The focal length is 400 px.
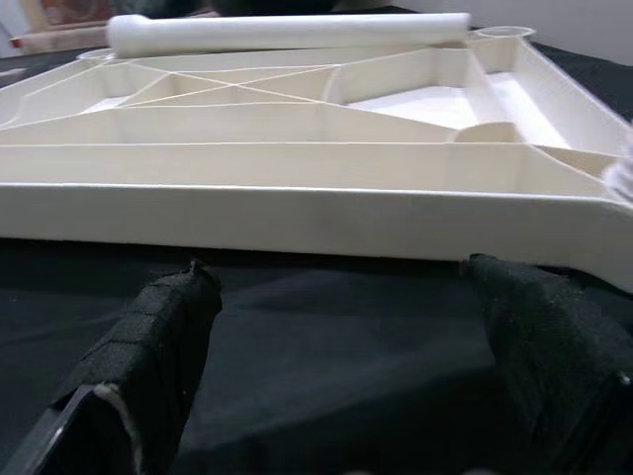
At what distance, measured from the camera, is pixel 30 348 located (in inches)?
5.81

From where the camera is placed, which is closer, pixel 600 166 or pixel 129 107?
pixel 600 166

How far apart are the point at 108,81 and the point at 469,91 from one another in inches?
11.82

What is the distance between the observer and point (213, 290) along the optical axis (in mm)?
96

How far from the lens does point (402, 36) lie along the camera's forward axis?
0.324 meters

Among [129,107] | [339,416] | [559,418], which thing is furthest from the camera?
[129,107]

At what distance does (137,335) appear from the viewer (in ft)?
0.215

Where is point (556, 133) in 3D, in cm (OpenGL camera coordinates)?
(13.8, 6.0, -23.0)

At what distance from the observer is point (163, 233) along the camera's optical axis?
16.6 centimetres

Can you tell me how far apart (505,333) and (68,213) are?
17.1cm

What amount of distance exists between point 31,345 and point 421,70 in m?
0.308

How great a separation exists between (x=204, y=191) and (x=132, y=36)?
0.290 m

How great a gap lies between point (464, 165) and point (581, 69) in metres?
0.300

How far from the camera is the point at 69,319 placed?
0.519 ft

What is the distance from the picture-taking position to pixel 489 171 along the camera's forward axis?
159 mm

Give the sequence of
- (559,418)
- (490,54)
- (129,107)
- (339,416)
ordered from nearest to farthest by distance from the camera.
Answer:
(559,418), (339,416), (129,107), (490,54)

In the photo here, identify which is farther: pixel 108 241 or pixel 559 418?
pixel 108 241

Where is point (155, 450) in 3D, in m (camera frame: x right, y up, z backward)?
(-0.027, -0.036, -0.067)

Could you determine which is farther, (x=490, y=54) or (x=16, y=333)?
(x=490, y=54)

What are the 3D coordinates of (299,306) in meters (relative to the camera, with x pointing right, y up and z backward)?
(-0.007, -0.026, -0.152)

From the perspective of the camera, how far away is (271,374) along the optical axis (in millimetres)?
131

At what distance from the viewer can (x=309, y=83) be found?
276 millimetres

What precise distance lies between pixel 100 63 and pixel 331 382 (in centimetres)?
36.1
